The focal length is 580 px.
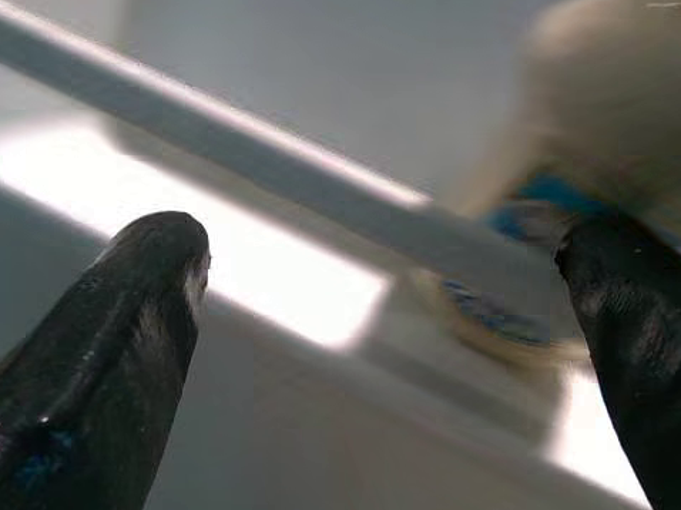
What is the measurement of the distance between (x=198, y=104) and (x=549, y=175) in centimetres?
6.7

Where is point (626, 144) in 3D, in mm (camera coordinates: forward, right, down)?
(91, 46, -18)

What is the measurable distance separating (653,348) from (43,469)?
2.82 inches

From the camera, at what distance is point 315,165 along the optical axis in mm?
107

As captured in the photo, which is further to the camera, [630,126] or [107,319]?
[630,126]

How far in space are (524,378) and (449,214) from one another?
0.062 m

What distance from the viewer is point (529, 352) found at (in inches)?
5.68

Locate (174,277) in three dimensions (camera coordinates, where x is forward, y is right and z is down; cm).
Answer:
(8.2, -2.3, 0.3)

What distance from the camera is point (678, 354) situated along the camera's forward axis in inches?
2.73

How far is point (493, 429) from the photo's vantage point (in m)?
0.139

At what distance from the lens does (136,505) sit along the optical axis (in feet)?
0.244

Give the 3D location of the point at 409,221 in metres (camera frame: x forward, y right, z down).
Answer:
(0.106, 0.013, -0.006)

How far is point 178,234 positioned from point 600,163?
71 mm

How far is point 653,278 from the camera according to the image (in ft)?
0.251

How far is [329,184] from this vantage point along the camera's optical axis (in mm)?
107

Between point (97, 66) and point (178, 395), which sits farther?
point (97, 66)

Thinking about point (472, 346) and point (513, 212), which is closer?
point (513, 212)

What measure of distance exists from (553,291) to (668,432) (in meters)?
0.034

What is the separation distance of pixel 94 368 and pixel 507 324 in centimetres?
10.2

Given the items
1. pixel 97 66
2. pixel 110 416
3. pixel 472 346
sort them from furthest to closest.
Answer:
pixel 472 346
pixel 97 66
pixel 110 416

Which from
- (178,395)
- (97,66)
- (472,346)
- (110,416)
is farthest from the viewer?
(472,346)

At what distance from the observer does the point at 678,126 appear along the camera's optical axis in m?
0.083

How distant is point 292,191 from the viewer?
0.109 meters
